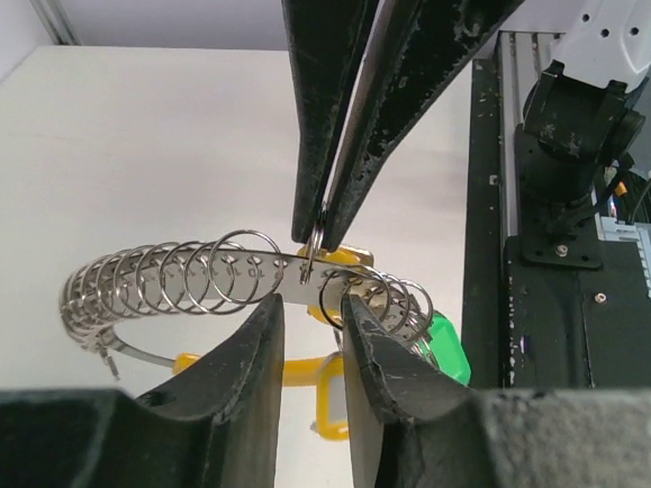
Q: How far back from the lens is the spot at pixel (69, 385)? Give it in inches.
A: 17
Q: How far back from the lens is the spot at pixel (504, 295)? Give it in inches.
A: 17
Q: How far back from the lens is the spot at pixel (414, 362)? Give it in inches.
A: 4
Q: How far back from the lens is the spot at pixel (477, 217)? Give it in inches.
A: 20
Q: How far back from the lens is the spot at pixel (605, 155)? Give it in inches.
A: 16
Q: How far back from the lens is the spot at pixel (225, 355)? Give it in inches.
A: 4
